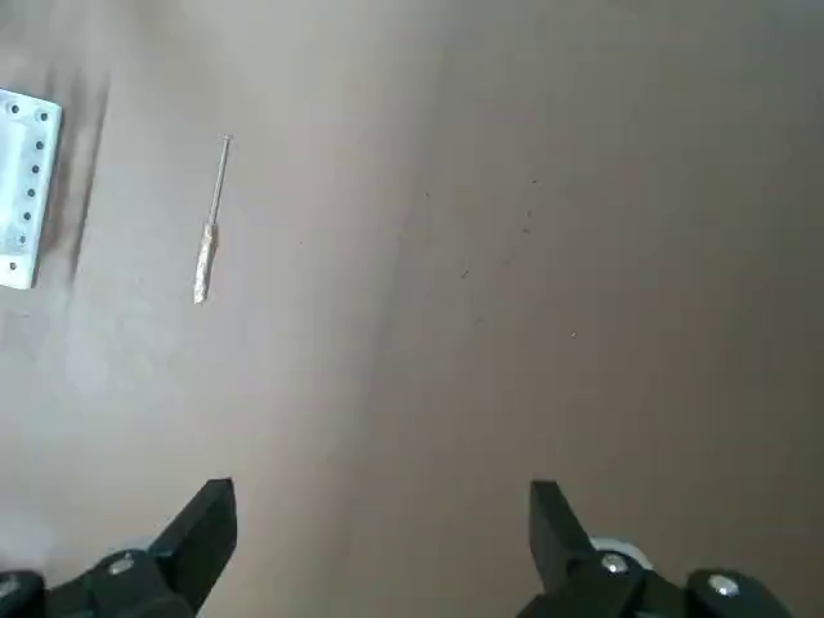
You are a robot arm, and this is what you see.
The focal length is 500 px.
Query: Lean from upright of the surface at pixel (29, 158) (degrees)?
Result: Roughly 71 degrees
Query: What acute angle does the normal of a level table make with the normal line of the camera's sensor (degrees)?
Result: Roughly 5 degrees
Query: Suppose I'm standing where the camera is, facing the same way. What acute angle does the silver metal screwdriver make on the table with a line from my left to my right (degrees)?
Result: Roughly 79 degrees
